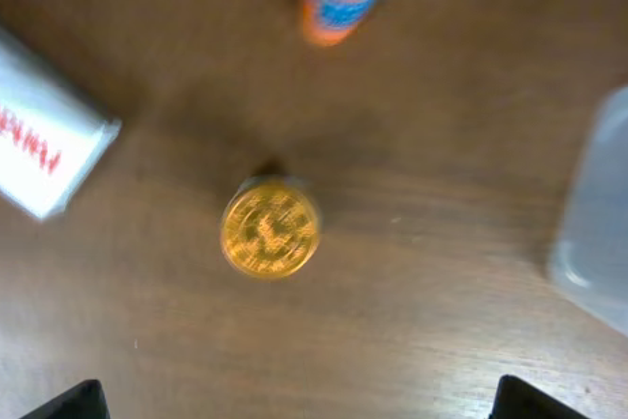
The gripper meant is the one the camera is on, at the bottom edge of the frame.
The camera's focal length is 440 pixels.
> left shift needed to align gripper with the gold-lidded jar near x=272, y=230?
yes
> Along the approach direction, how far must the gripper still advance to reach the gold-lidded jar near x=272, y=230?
0.092 m
